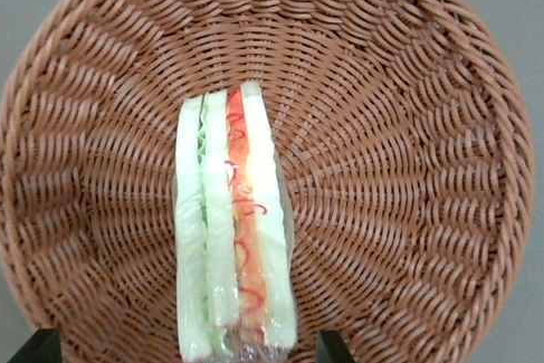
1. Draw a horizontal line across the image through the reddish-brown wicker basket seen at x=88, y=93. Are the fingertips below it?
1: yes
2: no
1
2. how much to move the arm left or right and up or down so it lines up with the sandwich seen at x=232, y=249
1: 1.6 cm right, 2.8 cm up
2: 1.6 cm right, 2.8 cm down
1
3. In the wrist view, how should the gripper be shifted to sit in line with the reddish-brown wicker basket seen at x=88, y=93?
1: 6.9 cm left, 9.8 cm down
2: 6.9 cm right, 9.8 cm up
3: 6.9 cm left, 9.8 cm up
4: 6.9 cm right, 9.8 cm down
3
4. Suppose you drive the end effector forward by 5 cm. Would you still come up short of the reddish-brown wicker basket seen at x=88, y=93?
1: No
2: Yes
2
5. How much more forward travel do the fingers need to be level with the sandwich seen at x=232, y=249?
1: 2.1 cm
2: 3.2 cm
1
